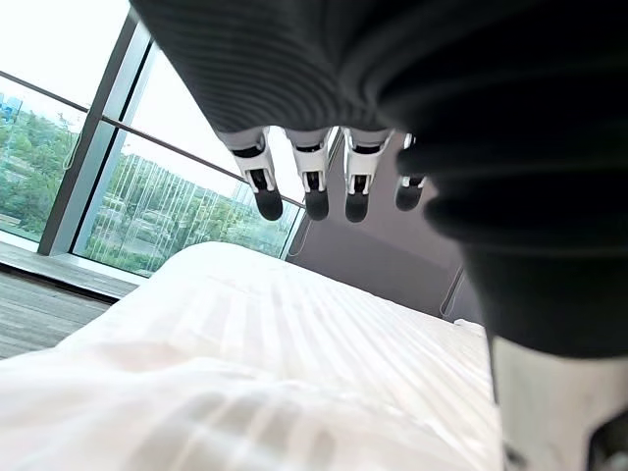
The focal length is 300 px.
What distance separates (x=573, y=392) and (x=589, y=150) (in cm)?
4.8

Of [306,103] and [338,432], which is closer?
[306,103]

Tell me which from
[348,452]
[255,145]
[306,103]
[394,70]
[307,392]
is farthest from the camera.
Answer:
[307,392]

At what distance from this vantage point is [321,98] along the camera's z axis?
8.0cm

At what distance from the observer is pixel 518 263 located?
0.060 meters

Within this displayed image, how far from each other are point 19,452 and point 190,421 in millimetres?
67

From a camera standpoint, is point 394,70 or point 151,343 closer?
point 394,70

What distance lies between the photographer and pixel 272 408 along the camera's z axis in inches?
7.40

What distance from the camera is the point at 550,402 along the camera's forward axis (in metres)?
0.064

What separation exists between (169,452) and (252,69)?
0.523 feet

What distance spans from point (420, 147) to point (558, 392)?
0.194 ft

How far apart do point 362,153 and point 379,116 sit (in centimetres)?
9.0

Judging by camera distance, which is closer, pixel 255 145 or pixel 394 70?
pixel 394 70

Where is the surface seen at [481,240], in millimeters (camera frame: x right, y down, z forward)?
(33, -1, 62)

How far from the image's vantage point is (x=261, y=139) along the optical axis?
140 millimetres

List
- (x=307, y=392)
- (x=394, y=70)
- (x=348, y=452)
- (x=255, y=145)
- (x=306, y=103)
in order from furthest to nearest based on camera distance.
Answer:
(x=307, y=392) > (x=348, y=452) > (x=255, y=145) > (x=306, y=103) > (x=394, y=70)

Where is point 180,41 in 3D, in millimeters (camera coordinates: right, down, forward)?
(-33, -48, 70)

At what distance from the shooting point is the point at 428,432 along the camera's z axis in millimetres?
227

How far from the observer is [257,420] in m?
0.172

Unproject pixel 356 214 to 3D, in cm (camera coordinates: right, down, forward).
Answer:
(2.3, -2.0, 19.9)

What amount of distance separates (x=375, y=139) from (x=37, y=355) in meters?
0.233

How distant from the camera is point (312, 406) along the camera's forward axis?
0.673 feet

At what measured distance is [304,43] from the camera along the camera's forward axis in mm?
64
